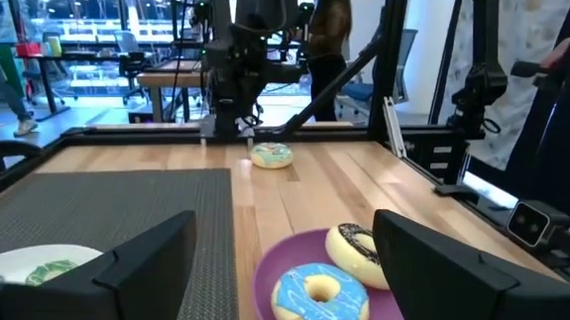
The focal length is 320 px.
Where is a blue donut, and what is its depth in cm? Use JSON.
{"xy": [336, 311], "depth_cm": 25.3}
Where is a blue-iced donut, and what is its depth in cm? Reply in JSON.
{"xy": [318, 296], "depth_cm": 28.6}
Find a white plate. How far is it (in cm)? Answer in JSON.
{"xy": [12, 265], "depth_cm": 32.3}
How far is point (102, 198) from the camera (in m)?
0.491
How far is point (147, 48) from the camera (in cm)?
389.6
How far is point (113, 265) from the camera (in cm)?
6.8
